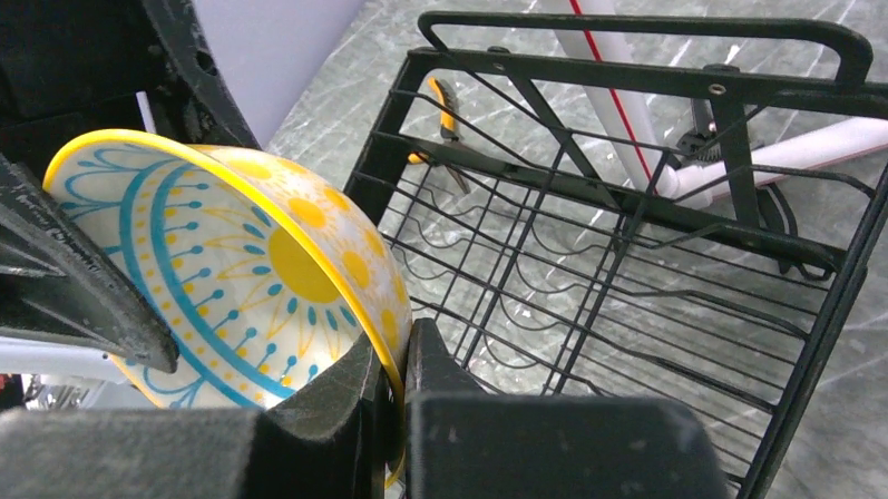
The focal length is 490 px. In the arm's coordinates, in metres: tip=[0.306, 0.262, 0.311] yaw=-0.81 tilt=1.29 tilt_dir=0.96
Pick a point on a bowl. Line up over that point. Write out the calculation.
Bowl: pixel (253, 255)
Going straight down, the gripper lands at: (630, 399)
Error right in the image ≈ -0.049 m
Error up in the image ≈ 0.027 m
Image right, in the arm's axes = (cos(yaw), sin(yaw)) = (cos(-0.81), sin(-0.81)) = (0.689, -0.724)
Image up, in the arm's axes = (-sin(yaw), cos(yaw)) = (0.724, 0.689)
Move = error right × image right + error up × image up = -0.049 × (0.689, -0.724) + 0.027 × (0.724, 0.689) = (-0.014, 0.054) m
Goal = tip + move = (0.306, 0.262) + (-0.014, 0.054) = (0.292, 0.316) m
Length of the move = √((-0.014)² + 0.054²) = 0.056 m
Already lined up (within 0.02 m)? 0.056 ≥ 0.02, so no
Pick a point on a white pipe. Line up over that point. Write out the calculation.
White pipe: pixel (854, 138)
Going straight down, the gripper lands at: (630, 399)
Error right in the image ≈ 0.172 m
Error up in the image ≈ 0.156 m
Image right, in the arm's axes = (cos(yaw), sin(yaw)) = (cos(-0.81), sin(-0.81)) = (0.689, -0.724)
Image up, in the arm's axes = (-sin(yaw), cos(yaw)) = (0.724, 0.689)
Move = error right × image right + error up × image up = 0.172 × (0.689, -0.724) + 0.156 × (0.724, 0.689) = (0.231, -0.017) m
Goal = tip + move = (0.306, 0.262) + (0.231, -0.017) = (0.537, 0.245) m
Length of the move = √(0.231² + (-0.017)²) = 0.232 m
Already lined up (within 0.02 m)? 0.232 ≥ 0.02, so no
